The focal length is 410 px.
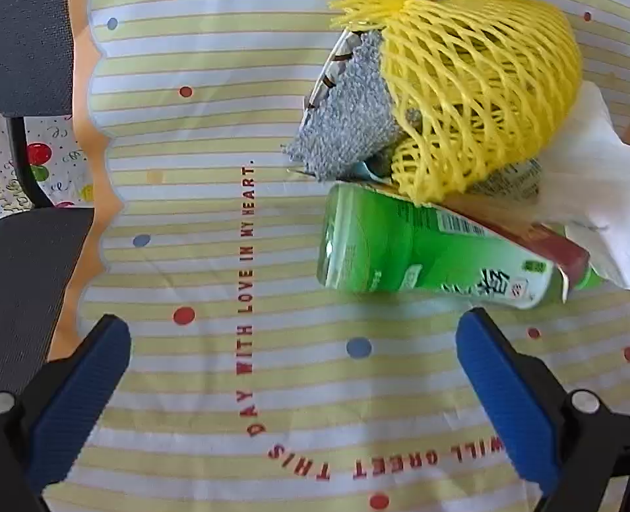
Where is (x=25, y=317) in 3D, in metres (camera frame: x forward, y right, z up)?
(0.249, -0.217, -0.054)

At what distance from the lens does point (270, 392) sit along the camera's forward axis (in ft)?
0.749

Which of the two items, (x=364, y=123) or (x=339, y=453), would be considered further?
(x=364, y=123)

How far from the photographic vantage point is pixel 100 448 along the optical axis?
19.9 cm

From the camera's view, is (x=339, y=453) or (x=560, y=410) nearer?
(x=560, y=410)

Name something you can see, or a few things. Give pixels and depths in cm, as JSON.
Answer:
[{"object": "smooth striped plastic-looking sheet", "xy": [227, 26], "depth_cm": 24.4}]

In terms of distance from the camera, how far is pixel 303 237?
309 mm

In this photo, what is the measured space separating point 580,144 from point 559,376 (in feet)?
0.539

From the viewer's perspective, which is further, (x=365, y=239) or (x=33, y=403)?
(x=365, y=239)

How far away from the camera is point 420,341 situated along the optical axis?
251 mm

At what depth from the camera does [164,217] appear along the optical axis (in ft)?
1.076

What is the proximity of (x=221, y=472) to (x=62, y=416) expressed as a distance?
15.2cm

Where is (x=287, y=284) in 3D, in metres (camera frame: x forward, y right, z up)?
(0.280, -0.018, -0.020)

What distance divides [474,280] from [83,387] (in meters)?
0.216

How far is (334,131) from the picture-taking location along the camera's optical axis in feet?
0.848

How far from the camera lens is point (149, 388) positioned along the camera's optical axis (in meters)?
0.228

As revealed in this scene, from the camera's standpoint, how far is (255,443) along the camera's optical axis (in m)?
0.208

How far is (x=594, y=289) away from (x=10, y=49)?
0.533 metres
